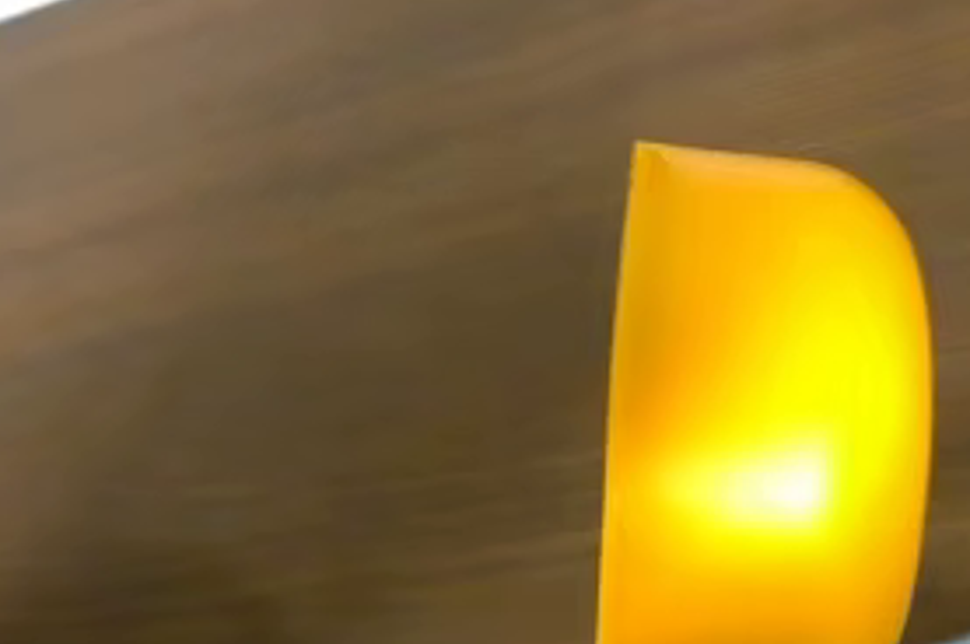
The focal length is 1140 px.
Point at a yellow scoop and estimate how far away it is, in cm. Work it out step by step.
Pixel: (775, 355)
Edge pixels: (606, 462), (924, 479)
Size in pixels = sqrt((924 - 606)^2 + (479 - 462)^2) = 318 px
Physical size: about 2.9 cm
Distance = focal length * physical size / size in pixels = 1140 * 2.9 / 318 = 10.4 cm
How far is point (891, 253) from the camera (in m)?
0.104
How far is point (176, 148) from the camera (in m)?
0.380
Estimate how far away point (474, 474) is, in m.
0.302
